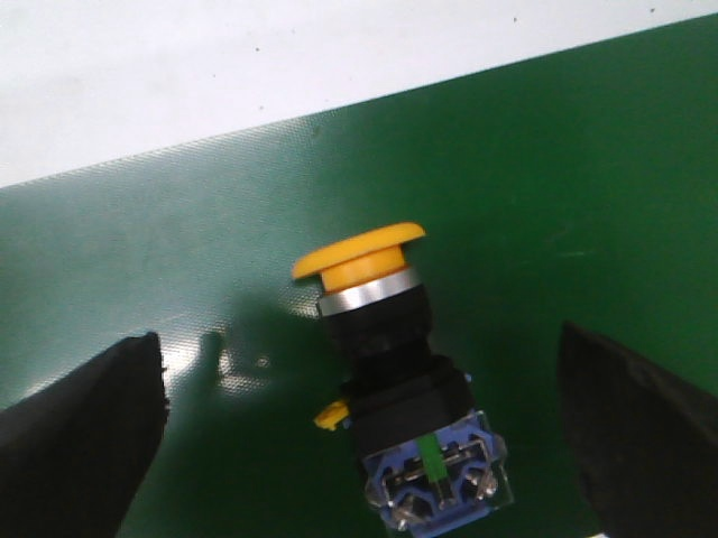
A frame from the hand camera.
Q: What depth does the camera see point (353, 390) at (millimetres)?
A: 147
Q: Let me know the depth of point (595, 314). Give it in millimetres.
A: 181
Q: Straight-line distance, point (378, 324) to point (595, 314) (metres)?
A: 0.083
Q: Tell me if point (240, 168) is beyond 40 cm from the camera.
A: no
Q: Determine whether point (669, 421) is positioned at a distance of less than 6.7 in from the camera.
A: yes
